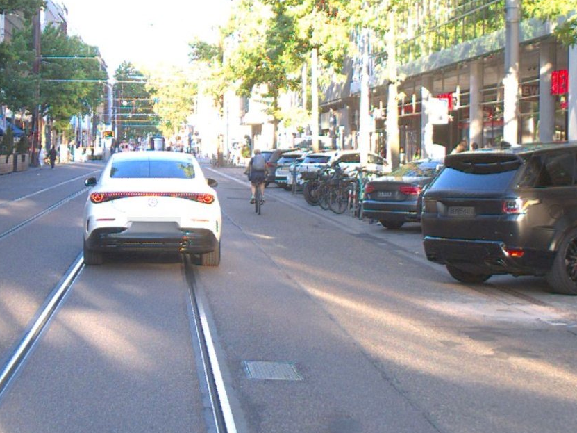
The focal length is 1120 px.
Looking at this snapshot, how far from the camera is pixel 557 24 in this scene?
12.5m

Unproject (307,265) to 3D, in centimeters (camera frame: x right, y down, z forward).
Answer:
(25, 63, 1574)

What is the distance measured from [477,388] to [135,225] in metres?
6.80

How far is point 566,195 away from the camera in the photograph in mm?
13655

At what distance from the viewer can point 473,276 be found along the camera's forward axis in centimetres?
1503

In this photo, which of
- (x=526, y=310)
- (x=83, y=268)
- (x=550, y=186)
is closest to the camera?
(x=526, y=310)

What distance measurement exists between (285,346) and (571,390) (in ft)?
7.48

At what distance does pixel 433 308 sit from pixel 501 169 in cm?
255

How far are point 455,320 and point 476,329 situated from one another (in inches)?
20.8

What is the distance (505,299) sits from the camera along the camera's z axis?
43.2 ft

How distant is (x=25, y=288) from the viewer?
40.1 ft

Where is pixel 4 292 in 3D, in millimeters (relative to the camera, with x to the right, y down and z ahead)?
(-3029, 780, 11800)

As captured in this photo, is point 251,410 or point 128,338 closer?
point 251,410

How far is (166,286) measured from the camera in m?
12.6

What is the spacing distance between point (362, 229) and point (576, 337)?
14214mm

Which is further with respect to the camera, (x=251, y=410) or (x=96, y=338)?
(x=96, y=338)

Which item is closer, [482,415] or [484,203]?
[482,415]

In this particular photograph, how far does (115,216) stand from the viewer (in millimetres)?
13728

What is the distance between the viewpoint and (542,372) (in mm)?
8548

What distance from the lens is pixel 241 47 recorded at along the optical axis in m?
55.4

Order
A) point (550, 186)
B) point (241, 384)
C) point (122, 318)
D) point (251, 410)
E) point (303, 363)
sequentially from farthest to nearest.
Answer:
1. point (550, 186)
2. point (122, 318)
3. point (303, 363)
4. point (241, 384)
5. point (251, 410)

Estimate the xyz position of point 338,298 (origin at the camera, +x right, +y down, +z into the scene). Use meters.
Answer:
(0.52, 0.83, 12.15)

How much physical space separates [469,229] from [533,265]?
84cm
